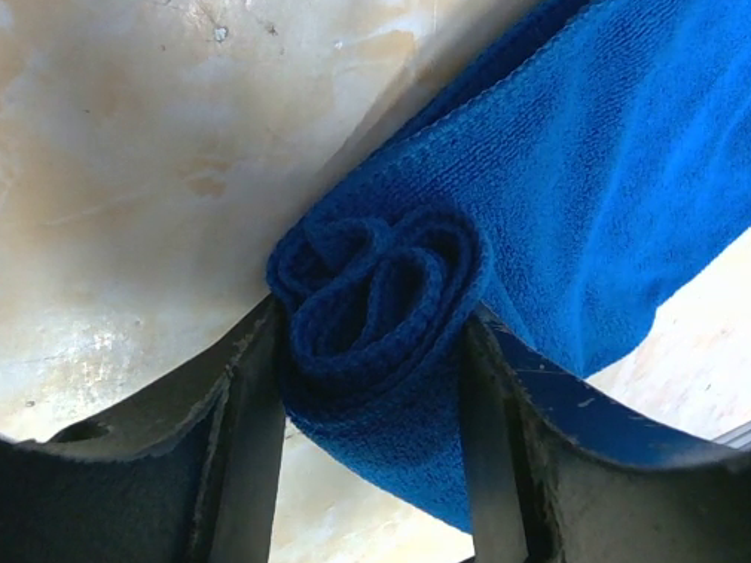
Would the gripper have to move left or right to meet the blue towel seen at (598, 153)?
right
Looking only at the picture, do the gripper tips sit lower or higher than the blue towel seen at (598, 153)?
lower
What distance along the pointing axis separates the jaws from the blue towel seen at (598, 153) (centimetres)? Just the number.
3.9
